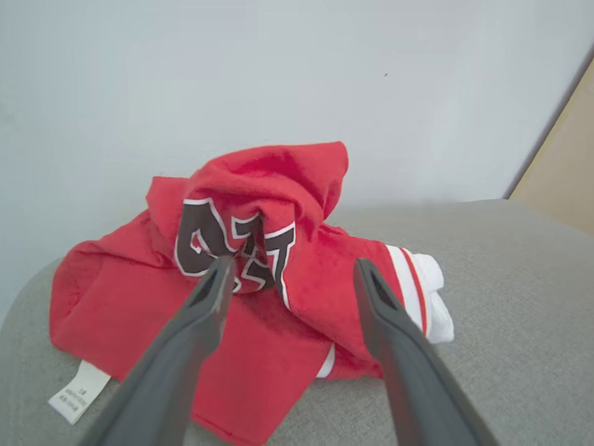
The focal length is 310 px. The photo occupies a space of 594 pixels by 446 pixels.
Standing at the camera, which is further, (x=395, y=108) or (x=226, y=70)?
(x=395, y=108)

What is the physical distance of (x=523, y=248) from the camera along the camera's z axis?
411 millimetres

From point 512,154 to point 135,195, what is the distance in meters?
0.952

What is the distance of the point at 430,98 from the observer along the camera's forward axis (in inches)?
23.38

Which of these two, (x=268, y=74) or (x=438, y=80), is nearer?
(x=268, y=74)

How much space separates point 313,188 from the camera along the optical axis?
0.148 metres

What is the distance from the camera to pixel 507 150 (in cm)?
82.5

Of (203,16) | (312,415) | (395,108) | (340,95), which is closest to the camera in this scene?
(312,415)

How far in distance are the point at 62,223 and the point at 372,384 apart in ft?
1.376

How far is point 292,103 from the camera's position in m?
0.462

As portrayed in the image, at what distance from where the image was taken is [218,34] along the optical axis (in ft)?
1.212

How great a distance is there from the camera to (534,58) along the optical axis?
65.7 cm

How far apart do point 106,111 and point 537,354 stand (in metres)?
0.498

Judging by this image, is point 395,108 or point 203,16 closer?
point 203,16

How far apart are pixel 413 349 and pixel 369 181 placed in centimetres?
59.3

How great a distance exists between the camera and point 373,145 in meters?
0.588

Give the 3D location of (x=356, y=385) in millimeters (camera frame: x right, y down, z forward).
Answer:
(38, 105, 187)

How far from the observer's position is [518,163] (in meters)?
0.893

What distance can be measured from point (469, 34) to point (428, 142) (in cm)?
20.1

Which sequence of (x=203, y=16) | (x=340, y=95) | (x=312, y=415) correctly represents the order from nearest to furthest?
(x=312, y=415) < (x=203, y=16) < (x=340, y=95)

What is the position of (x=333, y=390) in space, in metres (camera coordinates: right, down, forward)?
(0.023, 0.105, 0.181)

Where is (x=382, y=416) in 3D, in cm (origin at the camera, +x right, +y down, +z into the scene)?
(5.2, 11.7, 17.3)

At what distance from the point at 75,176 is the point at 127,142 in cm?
7.5
